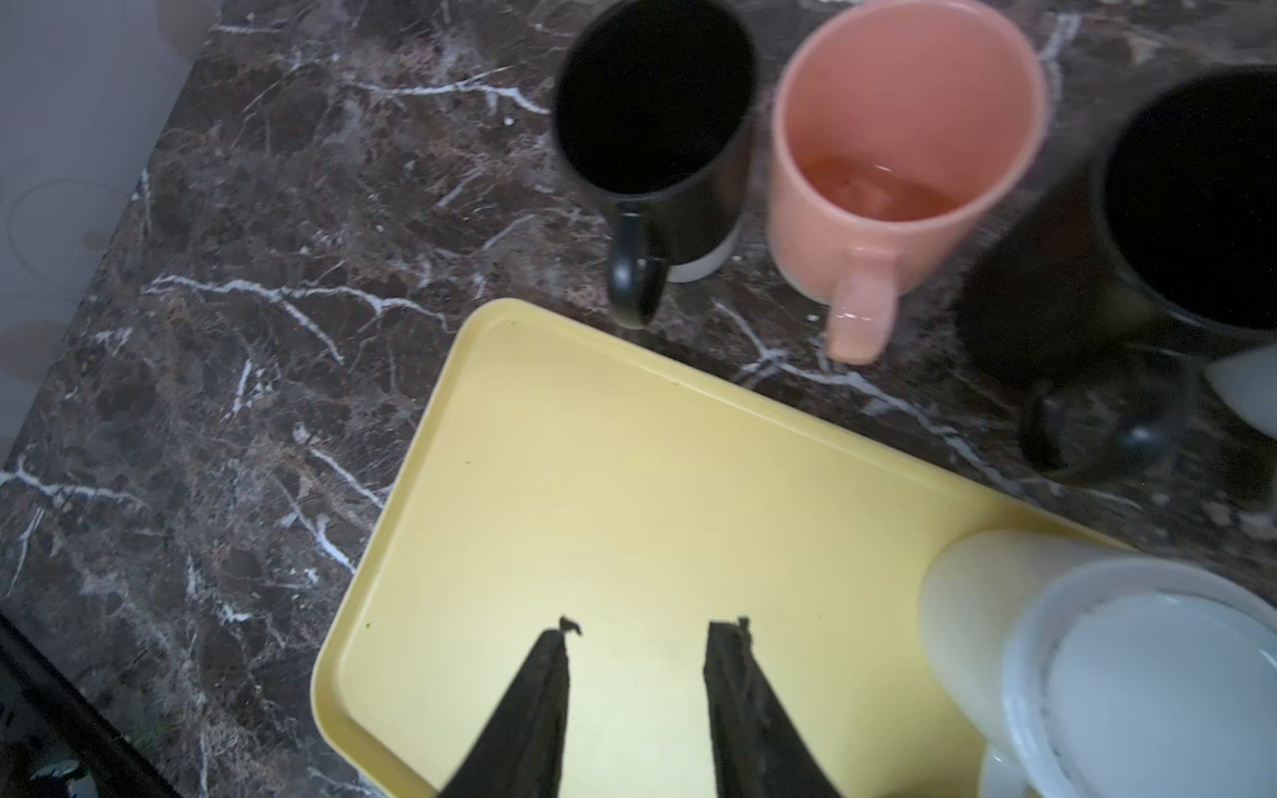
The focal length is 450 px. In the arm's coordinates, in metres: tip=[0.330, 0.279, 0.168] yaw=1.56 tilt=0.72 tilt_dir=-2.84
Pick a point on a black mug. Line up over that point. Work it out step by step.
Black mug: at (658, 81)
Where the gripper would land: (705, 555)
Error right in the picture: about -0.008 m
Error up in the picture: about 0.215 m
Picture right, in the arm's axes = (cos(yaw), sin(yaw)) = (cos(1.56), sin(1.56)) = (0.011, 1.000)
Picture up, in the arm's axes = (-sin(yaw), cos(yaw)) = (-1.000, 0.011)
Move = error right * picture right + error up * picture up = -0.008 * (0.011, 1.000) + 0.215 * (-1.000, 0.011) = (-0.215, -0.006) m
Goal = tip + move = (0.330, 0.279) + (-0.215, -0.006) = (0.115, 0.273) m
Length of the move = sqrt((-0.215)^2 + (-0.006)^2) = 0.215 m
Lined up to begin with (within 0.02 m)? 0.215 >= 0.02, so no
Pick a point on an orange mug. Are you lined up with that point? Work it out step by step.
Orange mug: at (911, 95)
Where the gripper would land: (705, 555)
Error right in the picture: about 0.101 m
Error up in the picture: about 0.187 m
Picture right, in the arm's axes = (cos(yaw), sin(yaw)) = (cos(1.56), sin(1.56)) = (0.011, 1.000)
Picture up, in the arm's axes = (-sin(yaw), cos(yaw)) = (-1.000, 0.011)
Move = error right * picture right + error up * picture up = 0.101 * (0.011, 1.000) + 0.187 * (-1.000, 0.011) = (-0.186, 0.103) m
Goal = tip + move = (0.330, 0.279) + (-0.186, 0.103) = (0.144, 0.382) m
Length of the move = sqrt((-0.186)^2 + 0.103^2) = 0.213 m
Lined up (within 0.02 m)? 0.213 >= 0.02, so no
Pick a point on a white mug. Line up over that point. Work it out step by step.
White mug: at (1101, 655)
Where the gripper would land: (705, 555)
Error right in the picture: about 0.123 m
Error up in the picture: about -0.013 m
Picture right, in the arm's axes = (cos(yaw), sin(yaw)) = (cos(1.56), sin(1.56)) = (0.011, 1.000)
Picture up, in the arm's axes = (-sin(yaw), cos(yaw)) = (-1.000, 0.011)
Move = error right * picture right + error up * picture up = 0.123 * (0.011, 1.000) + (-0.013) * (-1.000, 0.011) = (0.014, 0.123) m
Goal = tip + move = (0.330, 0.279) + (0.014, 0.123) = (0.344, 0.402) m
Length of the move = sqrt(0.014^2 + 0.123^2) = 0.124 m
Lined up to begin with (within 0.02 m)? 0.124 >= 0.02, so no
